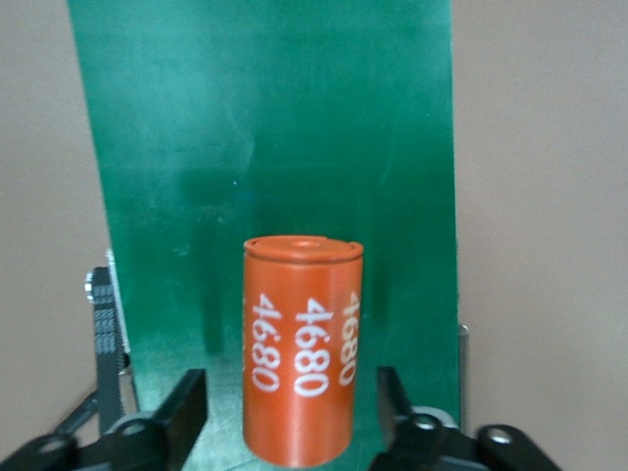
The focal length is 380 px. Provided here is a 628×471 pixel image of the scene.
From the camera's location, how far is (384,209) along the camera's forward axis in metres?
0.165

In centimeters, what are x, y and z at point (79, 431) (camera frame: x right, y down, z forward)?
(-14.9, 12.1, 23.7)

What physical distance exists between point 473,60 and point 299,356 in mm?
211

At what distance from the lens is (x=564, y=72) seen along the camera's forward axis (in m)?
0.238

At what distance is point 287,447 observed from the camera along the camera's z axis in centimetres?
12.7

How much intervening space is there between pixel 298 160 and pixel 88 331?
17.3 centimetres

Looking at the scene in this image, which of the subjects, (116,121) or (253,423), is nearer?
(253,423)

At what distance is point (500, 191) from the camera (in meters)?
0.245

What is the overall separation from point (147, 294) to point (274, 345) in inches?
2.92

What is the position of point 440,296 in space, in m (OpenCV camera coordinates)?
(0.056, 0.026, 0.174)

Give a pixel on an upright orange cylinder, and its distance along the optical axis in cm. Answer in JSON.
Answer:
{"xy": [302, 348], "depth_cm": 11.7}

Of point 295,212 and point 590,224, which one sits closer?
point 295,212

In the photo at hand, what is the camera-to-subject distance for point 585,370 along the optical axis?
27.4cm

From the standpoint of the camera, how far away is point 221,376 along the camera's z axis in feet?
0.562

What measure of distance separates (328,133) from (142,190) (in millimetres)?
80

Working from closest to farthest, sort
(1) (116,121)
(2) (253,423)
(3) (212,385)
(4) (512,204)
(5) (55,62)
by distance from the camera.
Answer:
(2) (253,423) < (1) (116,121) < (3) (212,385) < (5) (55,62) < (4) (512,204)

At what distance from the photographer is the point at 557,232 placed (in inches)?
10.01

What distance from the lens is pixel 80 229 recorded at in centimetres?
21.9
